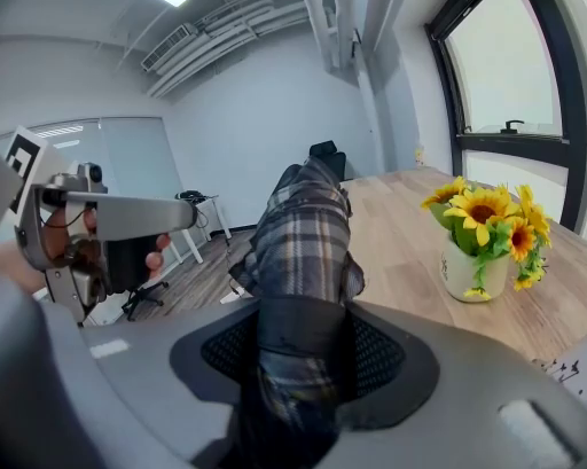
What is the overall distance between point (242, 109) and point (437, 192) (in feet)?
8.72

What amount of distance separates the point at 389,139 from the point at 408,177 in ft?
3.36

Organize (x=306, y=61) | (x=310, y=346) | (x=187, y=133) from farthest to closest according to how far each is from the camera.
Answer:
1. (x=187, y=133)
2. (x=306, y=61)
3. (x=310, y=346)

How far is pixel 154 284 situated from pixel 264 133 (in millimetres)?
2492

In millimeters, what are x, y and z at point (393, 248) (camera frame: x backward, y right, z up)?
(-361, 229, -36)

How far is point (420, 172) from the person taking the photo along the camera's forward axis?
85.6 cm

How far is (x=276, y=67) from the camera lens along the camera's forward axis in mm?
1676

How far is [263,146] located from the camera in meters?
2.20

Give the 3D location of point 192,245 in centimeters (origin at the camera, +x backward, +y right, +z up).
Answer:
(-220.9, -138.5, -17.9)

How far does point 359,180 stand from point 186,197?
2318 mm

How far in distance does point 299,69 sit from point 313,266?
103.36 inches

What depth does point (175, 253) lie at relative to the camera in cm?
244.6

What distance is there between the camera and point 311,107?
72.32 inches

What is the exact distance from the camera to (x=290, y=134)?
2.05 meters

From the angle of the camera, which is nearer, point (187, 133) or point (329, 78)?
point (329, 78)

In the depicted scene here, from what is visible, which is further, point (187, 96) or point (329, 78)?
point (187, 96)

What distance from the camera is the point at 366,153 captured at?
194.2 cm

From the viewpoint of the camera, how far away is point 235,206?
273.0 cm

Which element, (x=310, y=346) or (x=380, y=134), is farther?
(x=380, y=134)

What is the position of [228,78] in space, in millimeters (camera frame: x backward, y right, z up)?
(-1861, -997, 2237)

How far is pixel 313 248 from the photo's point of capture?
9.4 cm

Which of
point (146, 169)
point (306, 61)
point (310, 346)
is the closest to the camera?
point (310, 346)

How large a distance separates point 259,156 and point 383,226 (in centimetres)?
223.9
